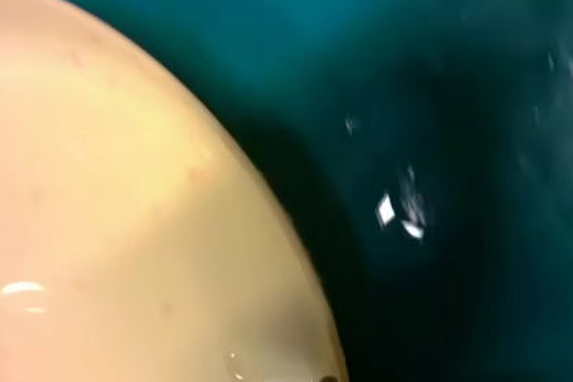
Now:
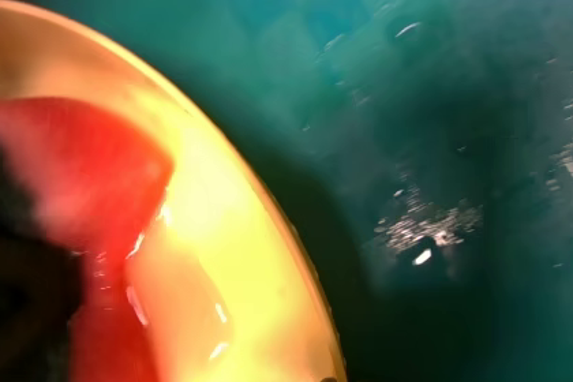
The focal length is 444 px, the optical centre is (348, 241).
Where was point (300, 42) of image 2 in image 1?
out of view
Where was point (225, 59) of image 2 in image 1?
out of view
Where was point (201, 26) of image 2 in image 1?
out of view
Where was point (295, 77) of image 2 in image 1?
out of view
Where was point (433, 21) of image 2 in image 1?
out of view
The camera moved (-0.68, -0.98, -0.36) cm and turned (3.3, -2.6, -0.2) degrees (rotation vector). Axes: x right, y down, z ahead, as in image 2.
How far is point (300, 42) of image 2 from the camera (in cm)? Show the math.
In image 1: out of view, so can't triangulate
Estimated depth ≈ 9.2 cm
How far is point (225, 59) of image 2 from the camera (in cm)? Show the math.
In image 1: out of view, so can't triangulate
Estimated depth ≈ 9.8 cm
